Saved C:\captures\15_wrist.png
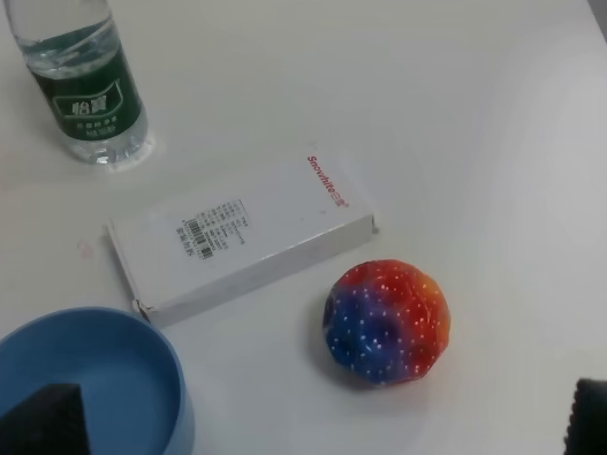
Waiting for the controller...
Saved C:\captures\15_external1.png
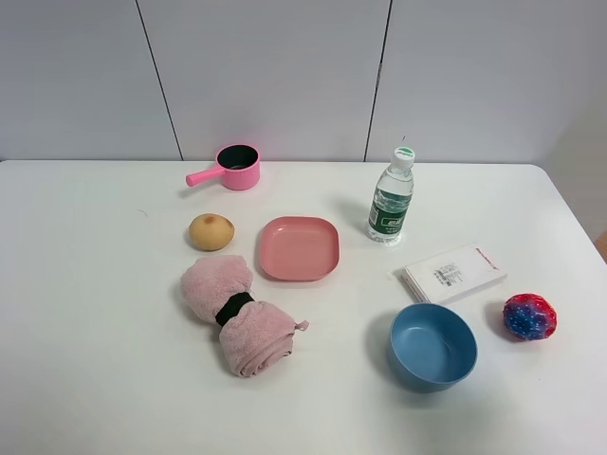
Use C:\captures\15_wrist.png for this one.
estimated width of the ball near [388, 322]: 6.7 centimetres
